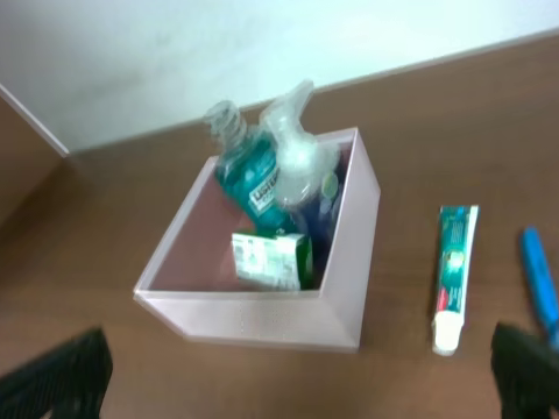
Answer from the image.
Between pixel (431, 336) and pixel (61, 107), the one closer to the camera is pixel (431, 336).
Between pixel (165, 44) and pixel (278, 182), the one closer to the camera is pixel (278, 182).
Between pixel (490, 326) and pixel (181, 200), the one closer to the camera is pixel (490, 326).
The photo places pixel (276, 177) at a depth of 36 cm.
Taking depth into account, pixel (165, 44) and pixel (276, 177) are 49 cm apart.
